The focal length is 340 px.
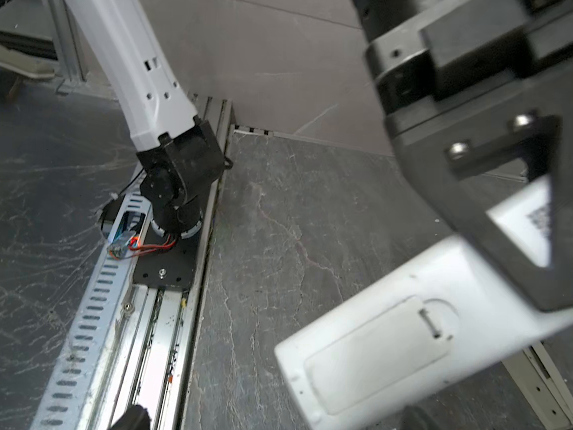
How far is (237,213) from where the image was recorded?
516mm

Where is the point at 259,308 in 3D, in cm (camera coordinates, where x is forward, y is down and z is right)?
(42.1, 11.2, -3.6)

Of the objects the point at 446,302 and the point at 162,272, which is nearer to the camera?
the point at 446,302

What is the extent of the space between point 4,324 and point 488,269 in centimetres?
44.2

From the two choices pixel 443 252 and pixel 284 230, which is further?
pixel 284 230

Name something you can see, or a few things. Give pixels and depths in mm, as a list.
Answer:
- remote control (417, 343): 138 mm

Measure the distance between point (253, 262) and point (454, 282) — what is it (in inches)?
13.66

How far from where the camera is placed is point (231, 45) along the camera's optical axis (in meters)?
0.639

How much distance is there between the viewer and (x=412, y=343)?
0.138m

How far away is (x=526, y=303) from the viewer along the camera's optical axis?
0.419ft

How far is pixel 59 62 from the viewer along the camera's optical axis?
0.617 meters

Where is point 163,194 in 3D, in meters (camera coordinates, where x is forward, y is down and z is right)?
(0.377, -0.021, -0.140)

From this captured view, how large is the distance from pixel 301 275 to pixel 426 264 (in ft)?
1.087

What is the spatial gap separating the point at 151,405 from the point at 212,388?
0.062m

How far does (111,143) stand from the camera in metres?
0.551

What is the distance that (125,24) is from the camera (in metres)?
0.327

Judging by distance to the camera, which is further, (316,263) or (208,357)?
(316,263)

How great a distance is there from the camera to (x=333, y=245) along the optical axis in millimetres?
515
